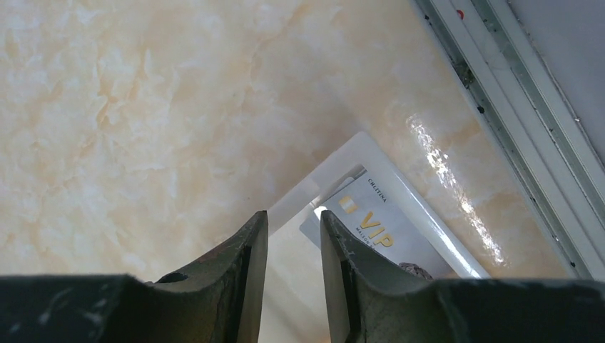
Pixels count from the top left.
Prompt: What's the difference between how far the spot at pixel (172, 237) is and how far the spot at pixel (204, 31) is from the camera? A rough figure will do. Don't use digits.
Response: Four centimetres

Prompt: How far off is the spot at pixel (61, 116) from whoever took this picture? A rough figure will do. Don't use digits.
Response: Twenty-six centimetres

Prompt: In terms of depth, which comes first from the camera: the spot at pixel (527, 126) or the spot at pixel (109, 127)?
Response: The spot at pixel (527, 126)

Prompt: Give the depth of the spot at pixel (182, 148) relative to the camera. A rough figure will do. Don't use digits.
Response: Twenty-four centimetres

